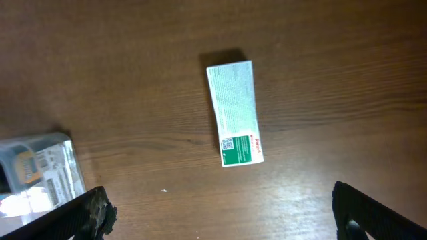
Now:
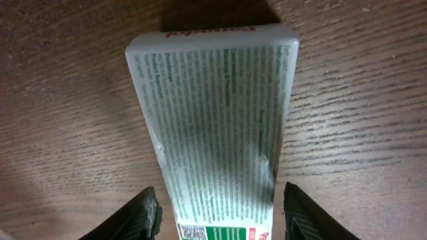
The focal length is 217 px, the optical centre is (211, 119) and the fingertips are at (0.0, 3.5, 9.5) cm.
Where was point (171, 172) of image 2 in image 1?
[219, 108]
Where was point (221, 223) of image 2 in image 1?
[238, 133]
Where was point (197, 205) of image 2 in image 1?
[228, 124]
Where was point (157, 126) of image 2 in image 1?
[214, 90]
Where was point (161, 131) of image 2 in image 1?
[215, 92]
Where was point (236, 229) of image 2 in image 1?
[244, 137]
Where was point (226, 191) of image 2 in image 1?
[238, 115]
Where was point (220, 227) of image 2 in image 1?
[238, 137]
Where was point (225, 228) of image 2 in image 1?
[240, 137]
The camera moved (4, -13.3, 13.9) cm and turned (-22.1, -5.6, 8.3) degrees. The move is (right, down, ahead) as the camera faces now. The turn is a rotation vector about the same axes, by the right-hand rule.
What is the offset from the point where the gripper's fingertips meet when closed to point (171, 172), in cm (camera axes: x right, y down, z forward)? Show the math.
Same point in image 1: (219, 108)
Lens distortion: small
Without the rotation = (219, 108) rotated by (22.1, 5.6, -8.3) degrees = (234, 15)
Parallax in y = 15 - 172 = -157 px
Pixels from centre = 15 - 119 = -104 px
Depth = (focal length · move down - pixels from centre · move ahead) / parallax = (217 · (-13.3) - (-104) · 13.9) / (-157) = (-2886.1 - (-1445.6)) / (-157) = -1440.5 / (-157) = 9.2 cm
Right of the camera = (x - centre x) · depth / focal length = (171 - 211) · 9.2 / 217 = -1.7 cm
Down from the camera = (y - centre y) · depth / focal length = (172 - 119) · 9.2 / 217 = 2.2 cm
Offset = (right, down, depth) - fingertips = (-1.7, 2.2, 9.2) - (0.0, 3.5, 9.5) = (-1.7, -1.3, -0.3) cm
Between the fingers? maybe
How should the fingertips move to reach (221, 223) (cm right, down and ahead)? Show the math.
Same point in image 1: (238, 133)
Lens distortion: small
Without the rotation = (238, 133) rotated by (22.1, 5.6, -8.3) degrees = (258, 40)
Parallax in y = 40 - 223 = -183 px
Pixels from centre = 40 - 119 = -79 px
Depth = (focal length · move down - pixels from centre · move ahead) / parallax = (217 · (-13.3) - (-79) · 13.9) / (-183) = (-2886.1 - (-1098.1)) / (-183) = -1788 / (-183) = 9.8 cm
Right of the camera = (x - centre x) · depth / focal length = (221 - 211) · 9.8 / 217 = 0.5 cm
Down from the camera = (y - centre y) · depth / focal length = (223 - 119) · 9.8 / 217 = 4.7 cm
Offset = (right, down, depth) - fingertips = (0.5, 4.7, 9.8) - (0.0, 3.5, 9.5) = (0.5, 1.2, 0.3) cm
Between the fingers? maybe
